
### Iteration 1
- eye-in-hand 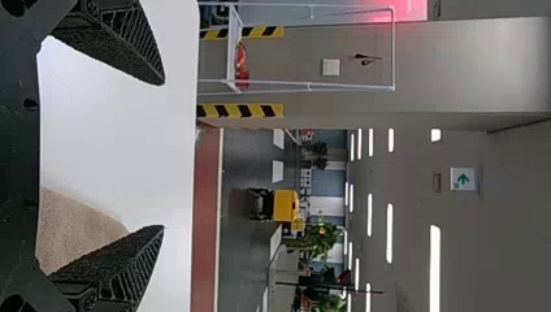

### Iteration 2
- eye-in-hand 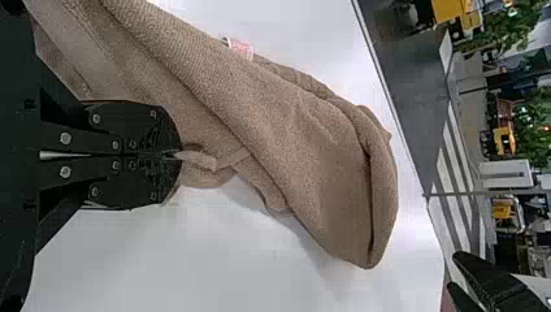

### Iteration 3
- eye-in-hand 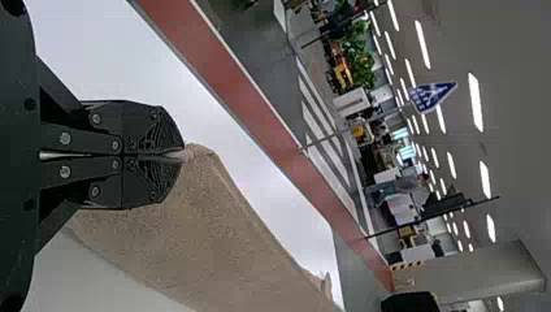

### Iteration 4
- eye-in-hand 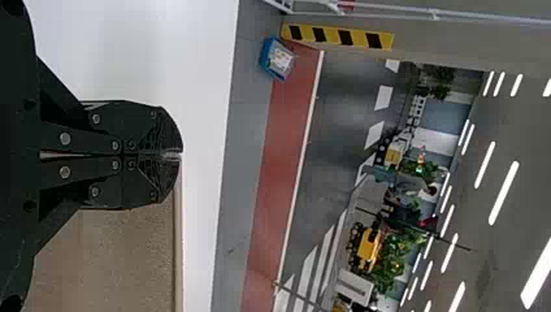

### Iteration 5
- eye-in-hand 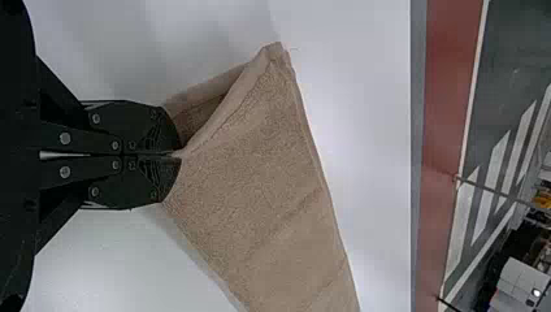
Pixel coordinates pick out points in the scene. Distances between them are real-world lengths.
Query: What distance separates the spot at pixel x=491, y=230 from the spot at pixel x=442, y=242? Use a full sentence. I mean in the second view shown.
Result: The distance of the spot at pixel x=491, y=230 from the spot at pixel x=442, y=242 is about 4.8 meters.
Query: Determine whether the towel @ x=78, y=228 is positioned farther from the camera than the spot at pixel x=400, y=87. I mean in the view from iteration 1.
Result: nope
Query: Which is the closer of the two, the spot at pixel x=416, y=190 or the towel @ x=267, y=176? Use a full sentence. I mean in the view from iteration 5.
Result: Between the spot at pixel x=416, y=190 and the towel @ x=267, y=176, the one that comes first in depth is the towel @ x=267, y=176.
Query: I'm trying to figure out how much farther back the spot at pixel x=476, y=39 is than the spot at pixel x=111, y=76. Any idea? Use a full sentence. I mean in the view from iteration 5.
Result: The spot at pixel x=476, y=39 sits deeper in the scene than the spot at pixel x=111, y=76, by 2.2 meters.
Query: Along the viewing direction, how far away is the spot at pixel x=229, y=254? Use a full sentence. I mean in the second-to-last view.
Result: Along the camera's viewing axis, the spot at pixel x=229, y=254 is 2.4 meters out.
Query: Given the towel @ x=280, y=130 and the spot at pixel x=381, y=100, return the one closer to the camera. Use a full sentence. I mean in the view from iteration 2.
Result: Comparing how far the towel @ x=280, y=130 and the spot at pixel x=381, y=100 are from the camera, the nearer is the towel @ x=280, y=130.
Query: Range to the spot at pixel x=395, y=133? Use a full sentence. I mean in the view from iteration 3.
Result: The camera is separated from the spot at pixel x=395, y=133 by 9.9 meters.
